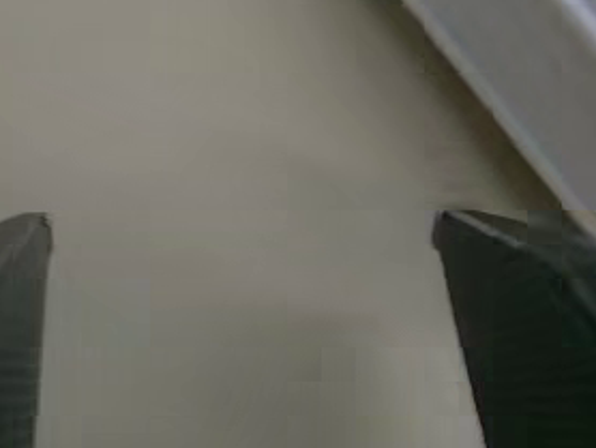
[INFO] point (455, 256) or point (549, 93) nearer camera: Point (455, 256)
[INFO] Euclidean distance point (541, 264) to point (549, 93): 46 millimeters
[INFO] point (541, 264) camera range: 79 millimeters
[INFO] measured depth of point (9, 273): 75 millimeters
